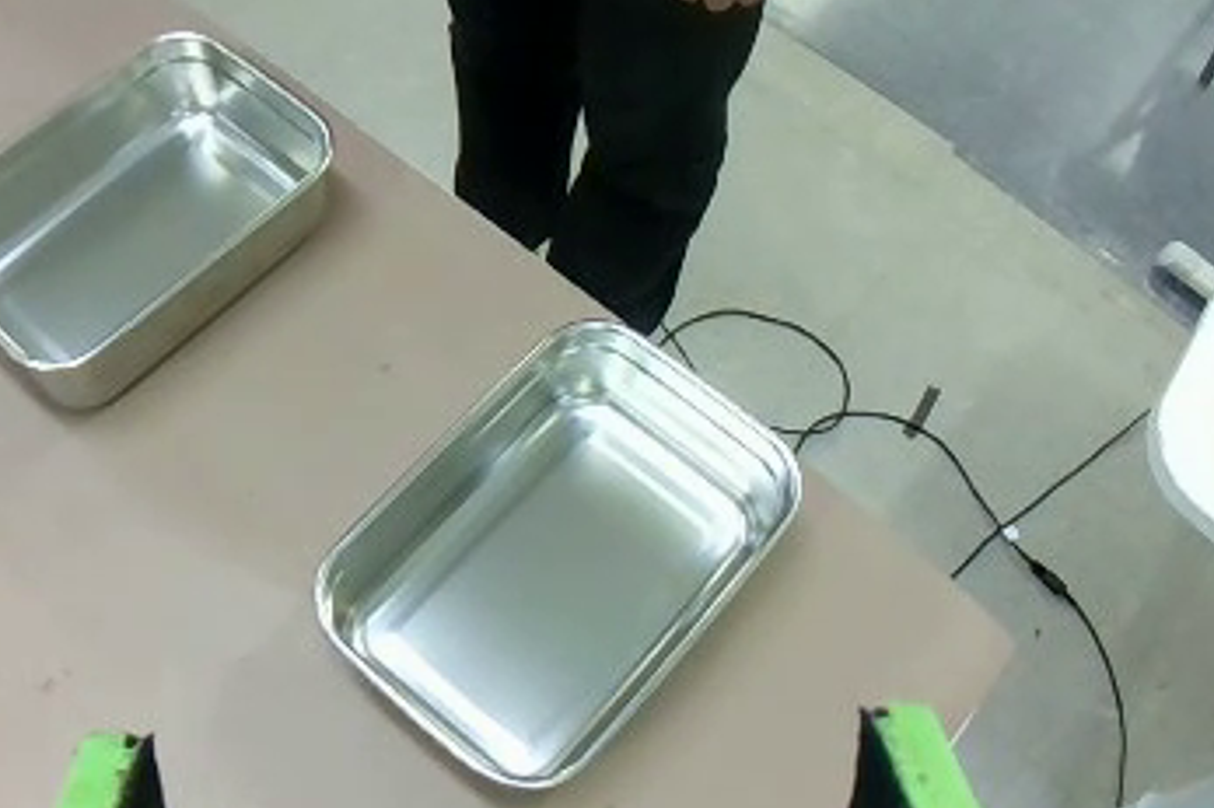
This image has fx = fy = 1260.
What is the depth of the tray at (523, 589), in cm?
51.2
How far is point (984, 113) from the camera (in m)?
1.87
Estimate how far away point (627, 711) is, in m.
0.47
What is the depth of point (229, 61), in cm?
61.1
